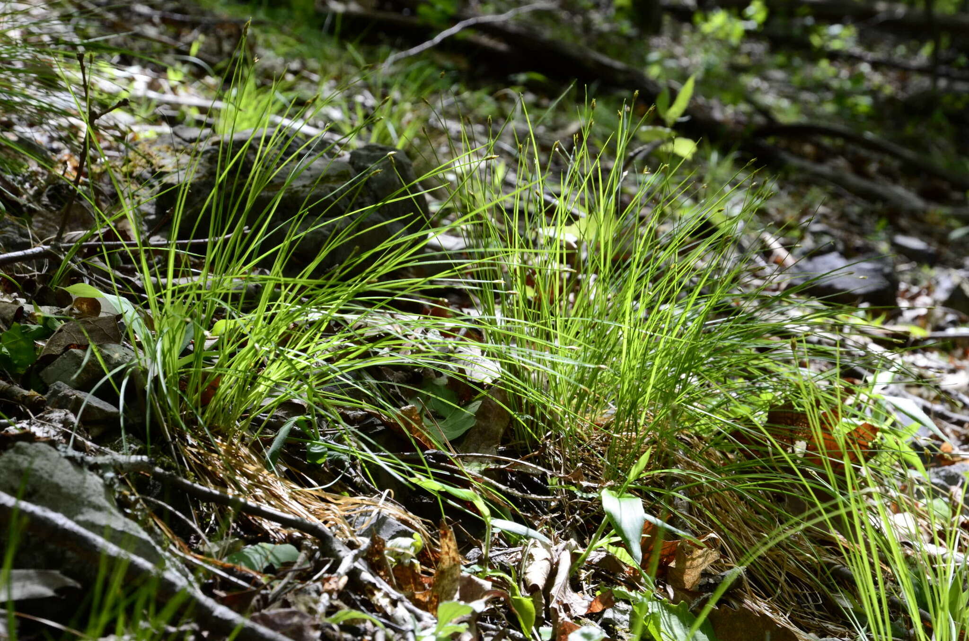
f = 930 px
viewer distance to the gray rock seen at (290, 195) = 1021 millimeters
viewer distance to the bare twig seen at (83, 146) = 814 millimeters
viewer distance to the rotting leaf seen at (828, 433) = 828 millimeters
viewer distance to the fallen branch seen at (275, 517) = 625 millimeters
